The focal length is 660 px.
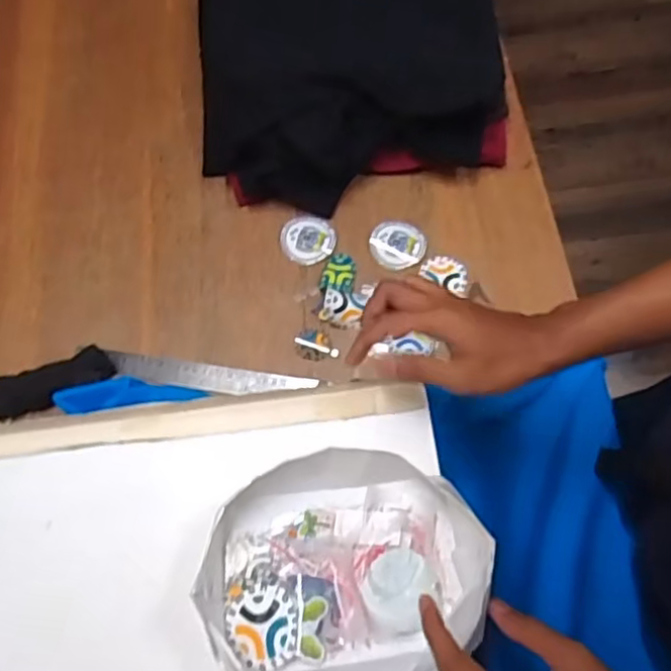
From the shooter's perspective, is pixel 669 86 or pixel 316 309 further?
pixel 669 86

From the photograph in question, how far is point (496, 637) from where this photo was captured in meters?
0.460

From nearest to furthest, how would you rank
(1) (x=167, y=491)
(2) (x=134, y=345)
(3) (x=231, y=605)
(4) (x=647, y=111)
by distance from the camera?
(3) (x=231, y=605)
(1) (x=167, y=491)
(2) (x=134, y=345)
(4) (x=647, y=111)

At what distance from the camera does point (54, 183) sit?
820 mm

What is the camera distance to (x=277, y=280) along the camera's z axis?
76.2 cm

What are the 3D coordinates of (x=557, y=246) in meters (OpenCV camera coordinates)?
(0.257, -0.104, 0.754)

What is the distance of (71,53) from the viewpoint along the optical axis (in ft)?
2.982

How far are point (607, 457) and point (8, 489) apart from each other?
54.0 centimetres

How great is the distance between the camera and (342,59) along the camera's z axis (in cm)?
73.6

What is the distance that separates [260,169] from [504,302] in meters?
0.319

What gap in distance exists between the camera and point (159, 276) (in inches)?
30.21

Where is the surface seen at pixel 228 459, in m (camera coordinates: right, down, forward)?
(-0.085, 0.098, 0.535)

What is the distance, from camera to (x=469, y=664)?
401 millimetres

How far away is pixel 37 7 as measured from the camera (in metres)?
0.938

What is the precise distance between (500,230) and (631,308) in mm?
326

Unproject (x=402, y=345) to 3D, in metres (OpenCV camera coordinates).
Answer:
(0.052, 0.007, 0.507)

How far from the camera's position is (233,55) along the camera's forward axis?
840 millimetres

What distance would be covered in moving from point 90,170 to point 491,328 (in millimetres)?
576

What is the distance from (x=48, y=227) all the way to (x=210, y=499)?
44.2 cm

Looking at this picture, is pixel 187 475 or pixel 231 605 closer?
pixel 231 605

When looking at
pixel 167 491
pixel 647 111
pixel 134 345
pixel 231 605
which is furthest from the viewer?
pixel 647 111

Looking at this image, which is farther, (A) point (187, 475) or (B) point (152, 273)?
(B) point (152, 273)

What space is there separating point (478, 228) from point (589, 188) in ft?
3.318
